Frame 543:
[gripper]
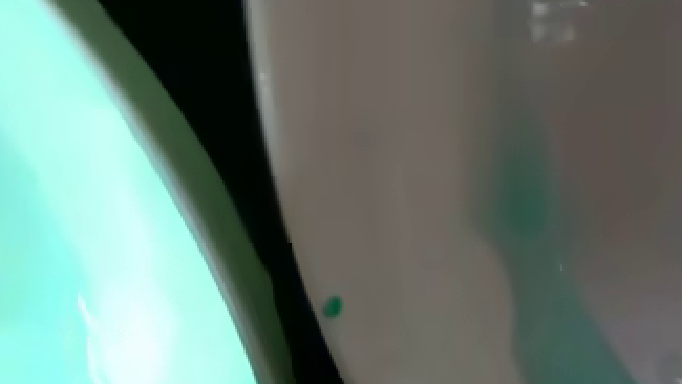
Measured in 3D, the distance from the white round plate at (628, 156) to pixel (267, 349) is 0.047 meters.
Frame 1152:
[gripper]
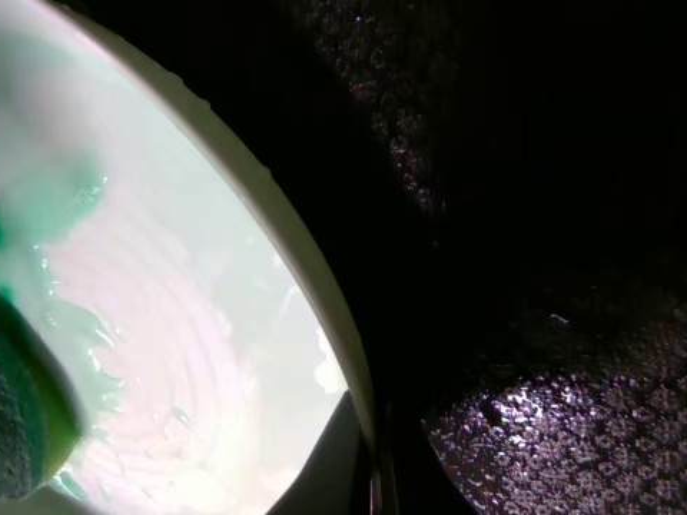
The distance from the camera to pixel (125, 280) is 0.108 meters.
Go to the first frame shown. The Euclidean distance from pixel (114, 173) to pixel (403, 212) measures 0.040 meters.
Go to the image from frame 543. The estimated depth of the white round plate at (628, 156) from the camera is 0.073 meters.
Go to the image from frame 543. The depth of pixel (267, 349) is 0.085 meters.
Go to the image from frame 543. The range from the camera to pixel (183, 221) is 0.088 meters.
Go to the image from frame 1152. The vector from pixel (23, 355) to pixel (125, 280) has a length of 0.051 meters.
